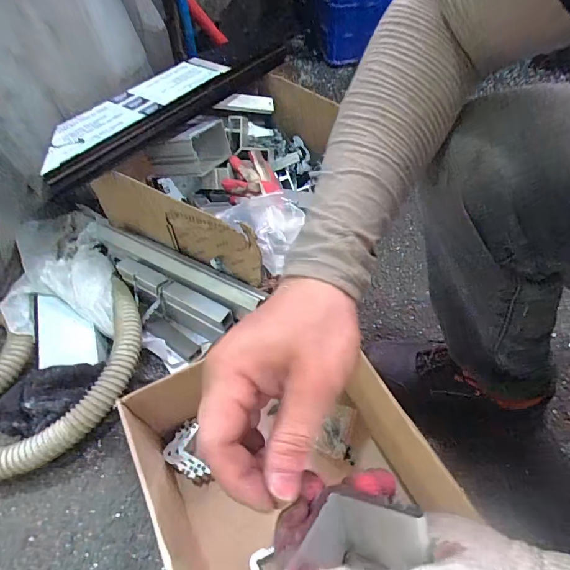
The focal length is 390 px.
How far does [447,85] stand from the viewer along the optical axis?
0.860ft

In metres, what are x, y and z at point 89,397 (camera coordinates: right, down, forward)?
(-0.307, 0.176, 0.607)

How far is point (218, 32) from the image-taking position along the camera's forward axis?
1.131 metres

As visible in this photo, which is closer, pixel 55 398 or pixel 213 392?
pixel 213 392

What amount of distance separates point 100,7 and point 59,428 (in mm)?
760

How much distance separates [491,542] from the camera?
8.84 inches

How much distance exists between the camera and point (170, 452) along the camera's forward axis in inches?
22.14

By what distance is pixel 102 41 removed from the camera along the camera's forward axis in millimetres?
764

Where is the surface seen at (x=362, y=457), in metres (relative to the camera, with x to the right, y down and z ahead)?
(0.120, 0.268, 0.601)

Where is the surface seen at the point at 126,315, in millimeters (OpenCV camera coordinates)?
(-289, 55, 705)

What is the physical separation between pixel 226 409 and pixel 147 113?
65.2 cm

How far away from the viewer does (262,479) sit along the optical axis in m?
0.191

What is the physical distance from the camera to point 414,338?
0.713 m

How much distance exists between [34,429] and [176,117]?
1.959 ft

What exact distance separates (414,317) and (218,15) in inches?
42.33

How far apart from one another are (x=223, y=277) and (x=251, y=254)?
0.257 feet

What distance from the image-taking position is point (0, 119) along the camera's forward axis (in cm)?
60.0

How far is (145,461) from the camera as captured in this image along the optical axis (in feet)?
1.721

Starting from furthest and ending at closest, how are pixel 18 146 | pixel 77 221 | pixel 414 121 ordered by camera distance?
pixel 77 221 → pixel 18 146 → pixel 414 121

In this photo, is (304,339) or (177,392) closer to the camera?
(304,339)

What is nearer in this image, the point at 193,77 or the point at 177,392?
the point at 177,392

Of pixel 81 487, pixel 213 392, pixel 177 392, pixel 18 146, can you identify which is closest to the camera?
pixel 213 392

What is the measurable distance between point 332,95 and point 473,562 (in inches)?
55.91
